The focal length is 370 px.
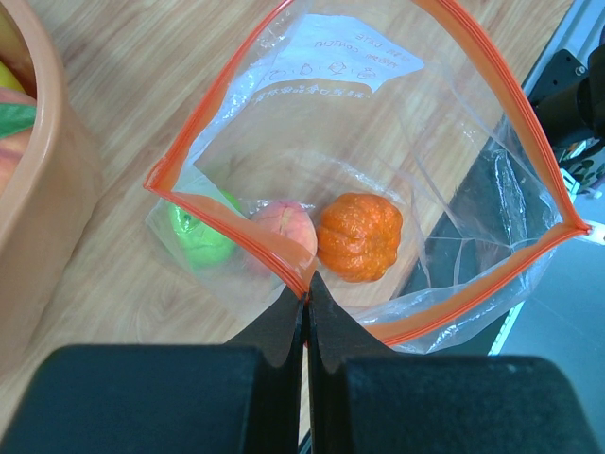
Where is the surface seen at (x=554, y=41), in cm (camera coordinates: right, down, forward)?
(30.8, -23.6, 45.7)

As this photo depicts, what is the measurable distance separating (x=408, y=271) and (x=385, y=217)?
9.9cm

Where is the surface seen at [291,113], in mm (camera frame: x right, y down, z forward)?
(-17, -114, 361)

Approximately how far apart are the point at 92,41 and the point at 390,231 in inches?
12.09

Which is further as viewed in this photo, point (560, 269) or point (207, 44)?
point (560, 269)

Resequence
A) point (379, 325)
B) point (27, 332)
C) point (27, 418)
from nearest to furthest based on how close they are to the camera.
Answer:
point (27, 418) < point (379, 325) < point (27, 332)

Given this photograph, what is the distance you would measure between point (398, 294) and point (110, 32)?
36.3 centimetres

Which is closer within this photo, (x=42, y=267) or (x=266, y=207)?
(x=42, y=267)

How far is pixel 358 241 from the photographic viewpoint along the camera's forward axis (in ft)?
0.98

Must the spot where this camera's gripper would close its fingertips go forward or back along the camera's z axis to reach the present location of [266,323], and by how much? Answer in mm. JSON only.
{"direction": "back", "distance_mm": 58}

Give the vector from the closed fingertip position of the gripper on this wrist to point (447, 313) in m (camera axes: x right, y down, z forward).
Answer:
(0.065, 0.018, 0.020)

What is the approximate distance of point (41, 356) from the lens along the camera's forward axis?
291 millimetres

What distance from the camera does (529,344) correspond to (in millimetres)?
410

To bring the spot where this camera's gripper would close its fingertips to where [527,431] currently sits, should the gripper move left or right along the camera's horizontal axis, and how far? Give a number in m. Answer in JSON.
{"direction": "right", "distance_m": 0.019}

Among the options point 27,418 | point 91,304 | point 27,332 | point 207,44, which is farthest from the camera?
point 207,44

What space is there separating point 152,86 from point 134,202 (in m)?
0.11

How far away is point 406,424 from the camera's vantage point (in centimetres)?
2.9

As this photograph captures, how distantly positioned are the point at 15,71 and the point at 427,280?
1.256 feet

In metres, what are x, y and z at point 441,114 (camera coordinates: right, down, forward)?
(0.148, -0.128, 0.408)

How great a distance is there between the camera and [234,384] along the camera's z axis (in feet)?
0.10

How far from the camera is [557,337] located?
420 millimetres

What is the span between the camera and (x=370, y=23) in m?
0.39

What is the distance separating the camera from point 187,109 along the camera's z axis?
335mm

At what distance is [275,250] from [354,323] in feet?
0.13

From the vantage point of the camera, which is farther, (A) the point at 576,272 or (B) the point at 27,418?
(A) the point at 576,272

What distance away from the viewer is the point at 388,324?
164mm

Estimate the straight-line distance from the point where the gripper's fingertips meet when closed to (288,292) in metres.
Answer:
0.03
